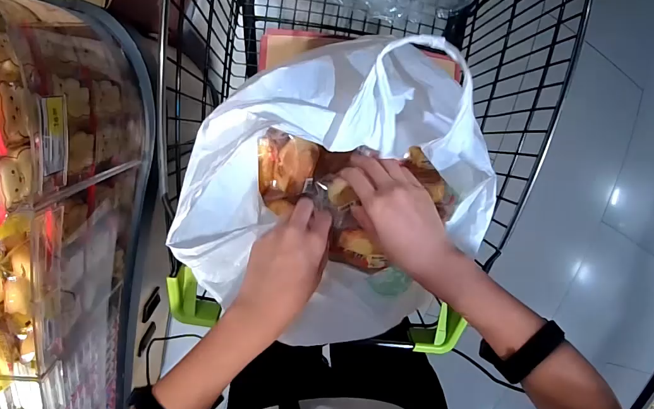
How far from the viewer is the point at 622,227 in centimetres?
141.5

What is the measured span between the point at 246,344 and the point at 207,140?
0.675 ft

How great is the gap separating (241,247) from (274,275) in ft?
0.260

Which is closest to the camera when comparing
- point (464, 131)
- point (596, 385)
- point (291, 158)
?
point (596, 385)

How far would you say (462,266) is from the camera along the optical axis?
1.064 ft

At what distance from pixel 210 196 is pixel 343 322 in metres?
0.195

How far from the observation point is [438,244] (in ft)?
1.093

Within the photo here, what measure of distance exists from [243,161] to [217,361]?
9.11 inches

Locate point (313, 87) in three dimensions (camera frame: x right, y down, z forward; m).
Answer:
(-0.013, -0.119, 0.384)

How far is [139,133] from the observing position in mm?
563

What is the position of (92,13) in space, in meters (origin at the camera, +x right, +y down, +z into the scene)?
(-0.376, -0.334, 0.504)

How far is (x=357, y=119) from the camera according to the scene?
0.355m

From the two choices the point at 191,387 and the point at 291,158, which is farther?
the point at 291,158

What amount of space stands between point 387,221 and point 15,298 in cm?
39.6

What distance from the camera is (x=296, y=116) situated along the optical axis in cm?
36.2

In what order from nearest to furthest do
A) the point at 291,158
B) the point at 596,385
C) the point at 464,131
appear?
the point at 596,385 < the point at 464,131 < the point at 291,158

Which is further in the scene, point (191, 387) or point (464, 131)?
point (464, 131)

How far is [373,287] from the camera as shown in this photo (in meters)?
0.448

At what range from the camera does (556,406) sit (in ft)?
0.805

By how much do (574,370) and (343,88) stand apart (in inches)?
13.19

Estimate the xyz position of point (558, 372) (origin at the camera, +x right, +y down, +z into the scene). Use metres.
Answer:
(0.189, 0.126, 0.250)

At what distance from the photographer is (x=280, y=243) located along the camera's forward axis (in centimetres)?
33.8
